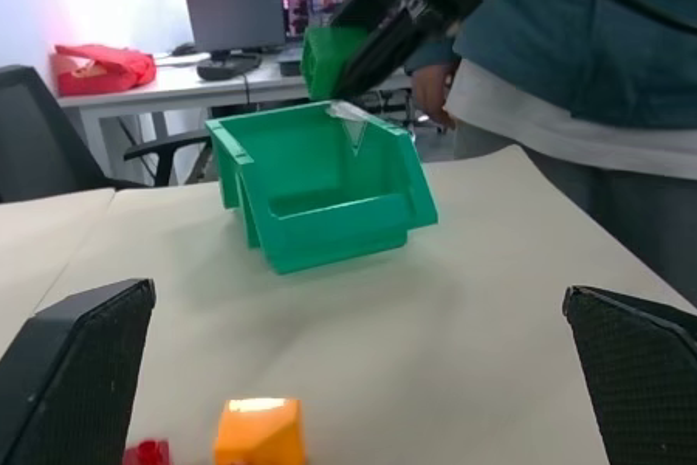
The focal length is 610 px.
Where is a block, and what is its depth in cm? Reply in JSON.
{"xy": [339, 56], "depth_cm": 39.8}
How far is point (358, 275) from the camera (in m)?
0.446
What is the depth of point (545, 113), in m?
0.795
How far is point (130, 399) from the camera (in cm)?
9.0
